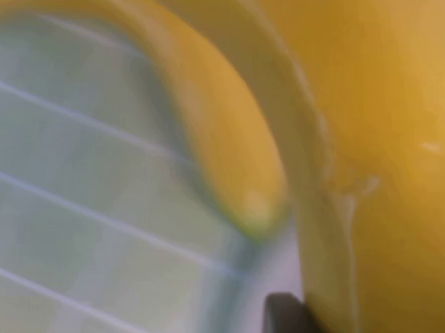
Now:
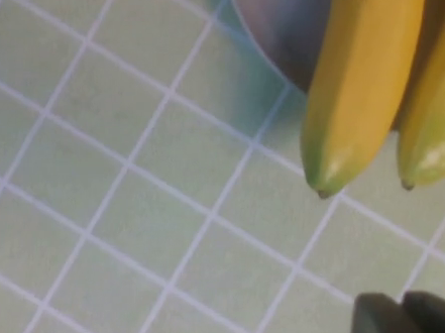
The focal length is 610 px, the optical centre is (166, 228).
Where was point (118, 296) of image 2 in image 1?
out of view
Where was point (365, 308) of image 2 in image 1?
on the gripper
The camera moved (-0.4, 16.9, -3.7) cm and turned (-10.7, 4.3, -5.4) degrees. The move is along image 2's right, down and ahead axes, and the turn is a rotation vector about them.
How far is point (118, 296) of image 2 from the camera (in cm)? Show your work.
Same point in image 1: out of view, so can't triangulate
Estimated depth ≈ 29.4 cm
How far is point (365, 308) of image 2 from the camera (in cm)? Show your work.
Same point in image 1: it moves with the camera, so can't triangulate
Estimated depth ≈ 11.1 cm
